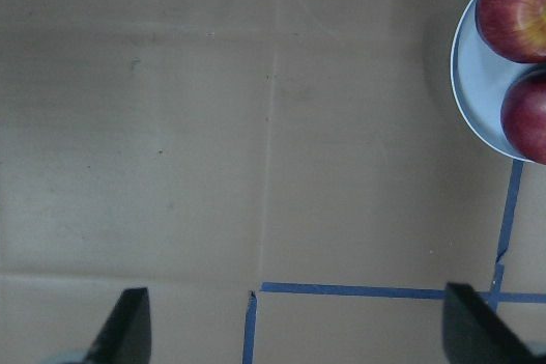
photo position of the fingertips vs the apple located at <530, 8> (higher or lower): lower
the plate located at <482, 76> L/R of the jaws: right
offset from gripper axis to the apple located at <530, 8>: 18.3 centimetres to the right, then 11.9 centimetres up
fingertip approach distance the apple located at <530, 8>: 19.9 centimetres
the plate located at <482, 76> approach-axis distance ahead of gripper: 27.0 centimetres
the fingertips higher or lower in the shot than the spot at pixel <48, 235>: lower
